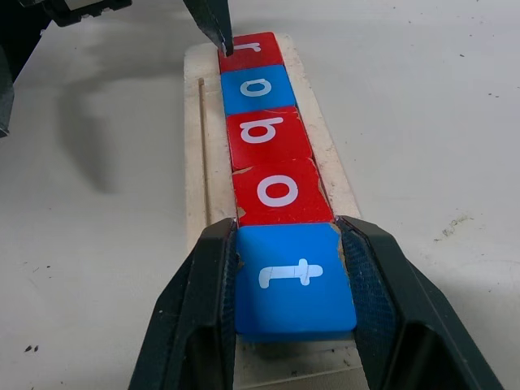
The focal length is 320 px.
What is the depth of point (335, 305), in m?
0.081
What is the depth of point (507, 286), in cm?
10.4
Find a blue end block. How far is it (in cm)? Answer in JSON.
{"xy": [293, 286], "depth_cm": 8.4}
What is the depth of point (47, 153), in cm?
14.9
